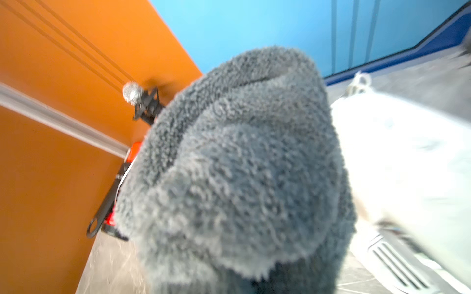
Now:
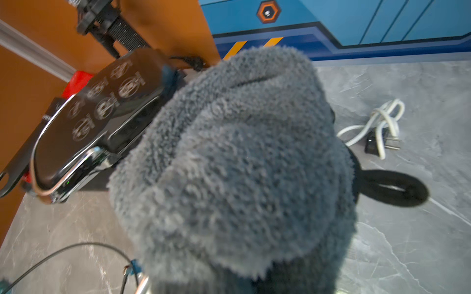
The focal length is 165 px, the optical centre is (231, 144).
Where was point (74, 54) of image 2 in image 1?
[127, 134]
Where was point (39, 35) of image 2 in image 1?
[107, 128]
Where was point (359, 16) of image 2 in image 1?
[323, 57]
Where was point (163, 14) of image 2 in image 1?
hidden
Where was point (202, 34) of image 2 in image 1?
hidden
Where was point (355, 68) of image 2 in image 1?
[337, 91]
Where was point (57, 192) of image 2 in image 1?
hidden
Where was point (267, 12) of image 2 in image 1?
hidden
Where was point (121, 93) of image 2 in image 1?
hidden
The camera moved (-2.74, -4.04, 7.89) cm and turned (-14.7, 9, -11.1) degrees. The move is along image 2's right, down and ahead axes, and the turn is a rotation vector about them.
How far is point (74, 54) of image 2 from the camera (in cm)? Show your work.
In image 1: (127, 134)
Lens distortion: small, but non-square pixels can throw off triangulation
Depth ≈ 54.5 cm
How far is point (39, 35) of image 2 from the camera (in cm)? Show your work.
In image 1: (107, 128)
Lens distortion: small, but non-square pixels can throw off triangulation
Depth ≈ 49.4 cm
